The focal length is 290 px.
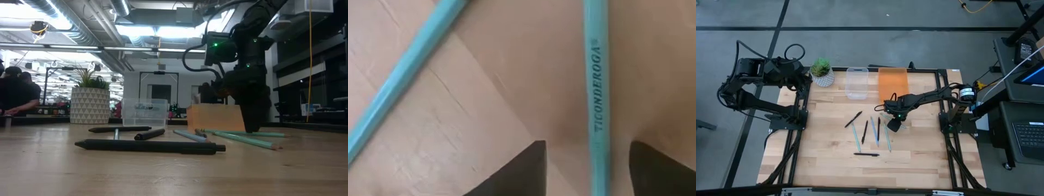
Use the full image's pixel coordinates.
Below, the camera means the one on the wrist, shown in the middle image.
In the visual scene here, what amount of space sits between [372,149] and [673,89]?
13.1cm

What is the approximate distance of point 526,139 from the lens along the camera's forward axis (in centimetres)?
11.3

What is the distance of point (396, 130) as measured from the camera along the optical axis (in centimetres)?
13.4

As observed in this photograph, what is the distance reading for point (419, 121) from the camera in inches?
5.03

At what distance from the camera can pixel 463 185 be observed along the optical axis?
0.133 metres

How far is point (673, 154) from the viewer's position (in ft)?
0.313

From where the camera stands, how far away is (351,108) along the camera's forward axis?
0.453 ft

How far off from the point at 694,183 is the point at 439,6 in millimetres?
94

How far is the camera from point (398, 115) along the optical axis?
130 millimetres

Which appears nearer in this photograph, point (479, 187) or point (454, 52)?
point (479, 187)

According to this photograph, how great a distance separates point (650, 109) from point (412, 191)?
0.115 m

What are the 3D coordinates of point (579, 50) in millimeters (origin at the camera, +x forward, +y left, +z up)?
(94, -19, 16)

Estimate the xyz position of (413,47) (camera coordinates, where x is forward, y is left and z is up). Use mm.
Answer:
(113, 39, 18)

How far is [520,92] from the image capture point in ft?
0.351

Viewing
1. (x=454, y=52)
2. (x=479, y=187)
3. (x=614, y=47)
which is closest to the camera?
(x=479, y=187)

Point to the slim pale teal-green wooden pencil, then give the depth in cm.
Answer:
(594, 102), 9.7 cm

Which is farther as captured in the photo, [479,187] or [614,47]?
[614,47]
